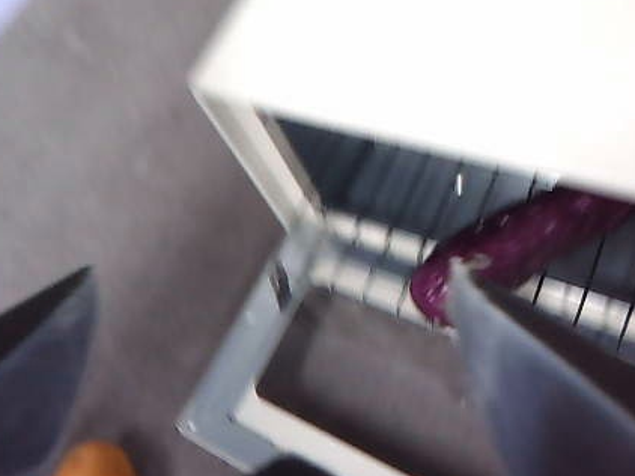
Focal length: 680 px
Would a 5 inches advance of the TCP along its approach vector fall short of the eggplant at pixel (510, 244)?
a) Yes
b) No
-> a)
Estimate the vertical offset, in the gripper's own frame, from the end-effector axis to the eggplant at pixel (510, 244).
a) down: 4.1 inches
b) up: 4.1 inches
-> a)
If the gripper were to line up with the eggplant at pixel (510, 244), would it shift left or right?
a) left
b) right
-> b)
